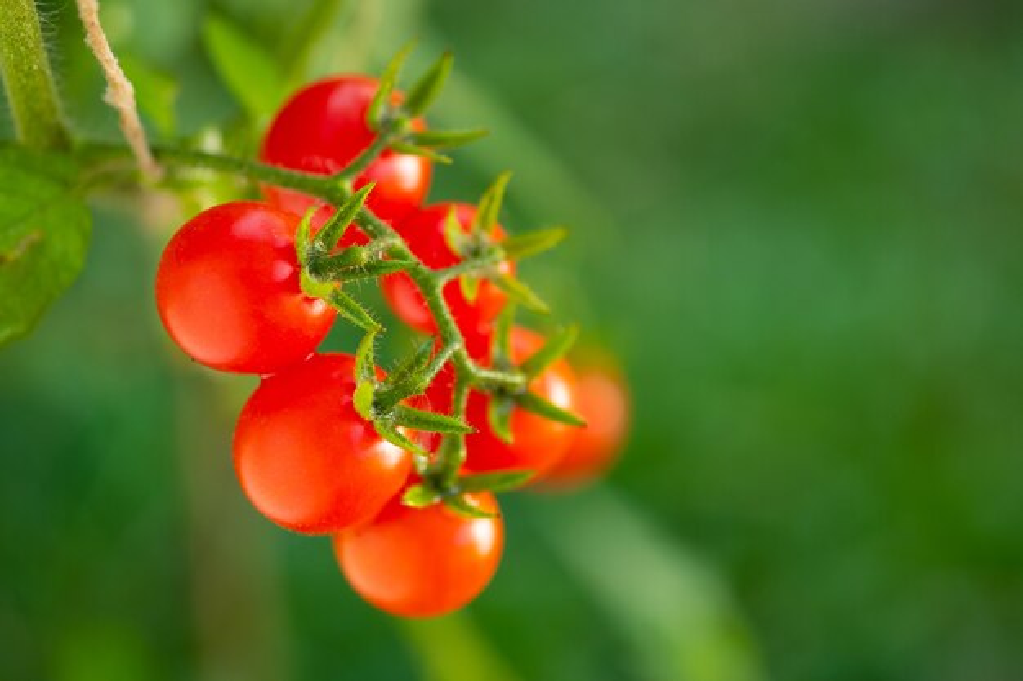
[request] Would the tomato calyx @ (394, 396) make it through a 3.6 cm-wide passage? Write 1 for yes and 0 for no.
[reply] 1
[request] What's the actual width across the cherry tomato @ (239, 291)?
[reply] 2.4 cm
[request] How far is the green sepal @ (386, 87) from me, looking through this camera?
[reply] 28.8 cm
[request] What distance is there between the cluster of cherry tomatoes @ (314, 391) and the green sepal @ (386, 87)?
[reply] 4.6 cm
